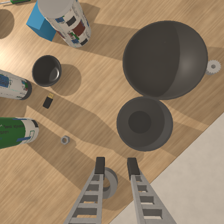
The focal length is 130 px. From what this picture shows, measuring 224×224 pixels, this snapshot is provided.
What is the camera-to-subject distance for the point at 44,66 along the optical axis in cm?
35.3

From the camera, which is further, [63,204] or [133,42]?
[63,204]

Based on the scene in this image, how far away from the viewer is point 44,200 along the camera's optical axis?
1.114 ft

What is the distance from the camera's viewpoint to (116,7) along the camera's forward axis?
34.0 centimetres

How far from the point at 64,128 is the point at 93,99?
0.340 ft

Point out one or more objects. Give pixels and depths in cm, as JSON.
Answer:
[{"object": "nut", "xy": [63, 141], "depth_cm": 33.5}, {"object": "cup", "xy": [144, 123], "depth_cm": 31.1}, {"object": "USB stick", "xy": [48, 101], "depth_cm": 34.3}, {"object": "bowl", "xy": [165, 60], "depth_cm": 31.2}, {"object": "gear", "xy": [212, 67], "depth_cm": 29.6}]

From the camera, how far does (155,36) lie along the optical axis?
294mm

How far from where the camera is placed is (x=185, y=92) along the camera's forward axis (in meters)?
0.26

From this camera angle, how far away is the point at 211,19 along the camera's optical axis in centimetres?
30.6

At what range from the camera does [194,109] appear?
0.988ft

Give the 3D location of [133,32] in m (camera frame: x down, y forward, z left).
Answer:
(-0.194, 0.330, -0.052)

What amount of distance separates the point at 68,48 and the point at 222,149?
1.05 metres

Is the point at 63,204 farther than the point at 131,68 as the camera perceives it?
Yes

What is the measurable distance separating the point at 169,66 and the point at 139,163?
0.23 metres

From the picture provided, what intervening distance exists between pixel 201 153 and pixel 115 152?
0.82 metres

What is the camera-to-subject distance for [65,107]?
13.59 inches

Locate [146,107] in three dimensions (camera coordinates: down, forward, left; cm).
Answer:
(-0.9, 26.1, -6.7)
